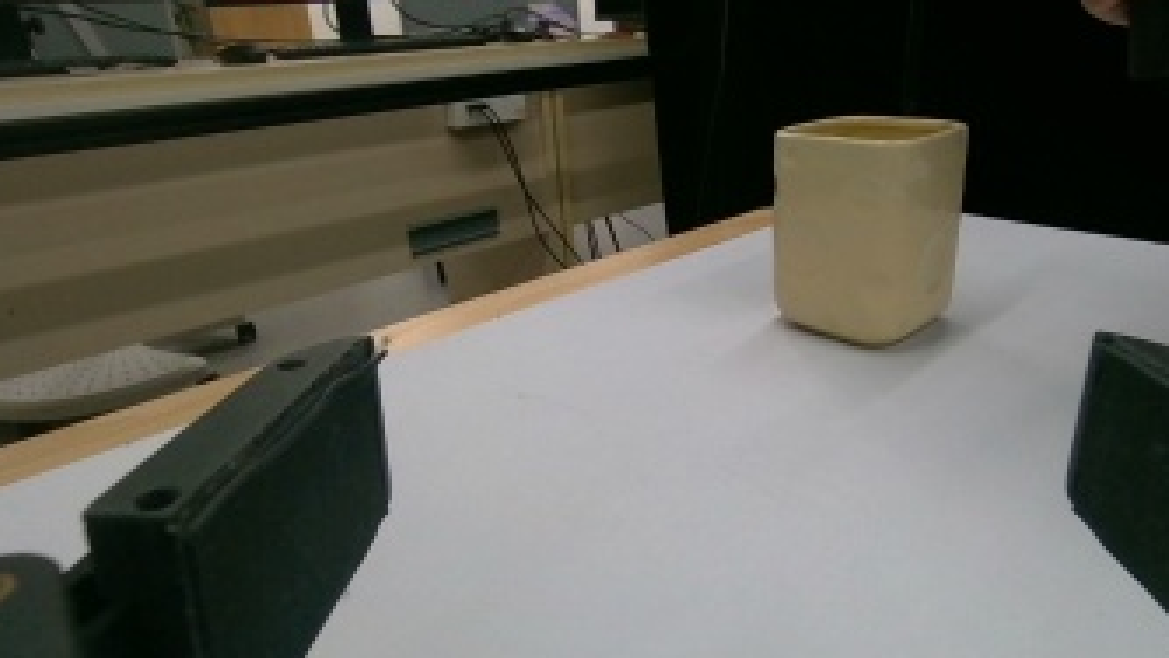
Query: To pick up the cup, how wide is it across?
Result: About 94 mm.
Query: How far does the camera sit from the cup?
Result: About 375 mm.
